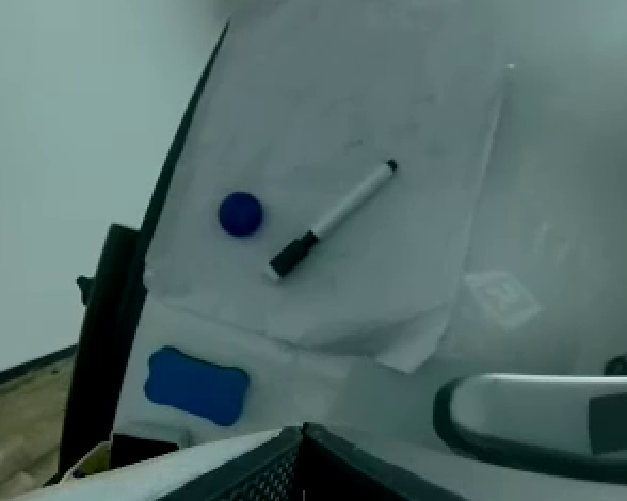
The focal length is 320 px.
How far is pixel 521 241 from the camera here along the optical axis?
0.220 metres

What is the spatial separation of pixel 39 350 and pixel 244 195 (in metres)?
2.097

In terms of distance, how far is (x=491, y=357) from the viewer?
21.5cm

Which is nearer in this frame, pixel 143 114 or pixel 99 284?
pixel 99 284

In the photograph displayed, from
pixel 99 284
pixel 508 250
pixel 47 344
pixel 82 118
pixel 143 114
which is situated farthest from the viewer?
pixel 143 114

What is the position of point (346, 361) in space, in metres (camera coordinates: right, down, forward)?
(0.023, 0.075, 0.212)

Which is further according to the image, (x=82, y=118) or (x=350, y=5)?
(x=82, y=118)

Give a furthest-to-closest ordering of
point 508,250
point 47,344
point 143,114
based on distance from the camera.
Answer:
point 143,114, point 47,344, point 508,250

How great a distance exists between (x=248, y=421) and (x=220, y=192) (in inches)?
6.38

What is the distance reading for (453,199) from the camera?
21.6cm

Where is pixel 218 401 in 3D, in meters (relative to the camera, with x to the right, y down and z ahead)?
(-0.063, 0.102, 0.196)

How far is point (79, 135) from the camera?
4.537 ft

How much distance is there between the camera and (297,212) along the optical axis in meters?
0.213

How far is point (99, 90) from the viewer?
1.402m

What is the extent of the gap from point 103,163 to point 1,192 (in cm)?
65.4

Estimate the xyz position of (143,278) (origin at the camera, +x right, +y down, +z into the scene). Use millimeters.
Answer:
(-116, 18, 203)

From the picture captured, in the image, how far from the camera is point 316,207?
0.214 m

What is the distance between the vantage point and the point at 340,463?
0.266ft

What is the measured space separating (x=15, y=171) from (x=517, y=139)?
5.617 ft

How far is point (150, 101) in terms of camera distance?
182.6 cm

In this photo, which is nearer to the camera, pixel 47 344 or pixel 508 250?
pixel 508 250

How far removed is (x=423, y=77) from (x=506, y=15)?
12.4 cm

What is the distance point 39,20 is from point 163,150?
1.260 m
